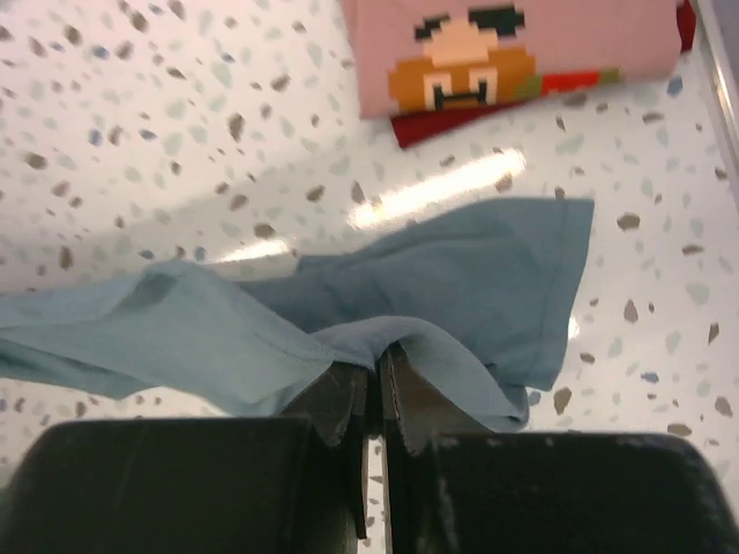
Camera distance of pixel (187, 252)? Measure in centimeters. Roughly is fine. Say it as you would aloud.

Forty-five centimetres

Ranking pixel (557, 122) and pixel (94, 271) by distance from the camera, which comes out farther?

Pixel (94, 271)

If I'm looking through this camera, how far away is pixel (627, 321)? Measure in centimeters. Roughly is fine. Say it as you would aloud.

Forty-one centimetres

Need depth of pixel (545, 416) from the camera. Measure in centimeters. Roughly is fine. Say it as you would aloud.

Forty-two centimetres

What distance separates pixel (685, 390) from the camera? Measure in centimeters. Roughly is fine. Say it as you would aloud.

Forty-one centimetres

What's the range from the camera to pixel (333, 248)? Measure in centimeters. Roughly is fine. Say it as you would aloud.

Forty-three centimetres

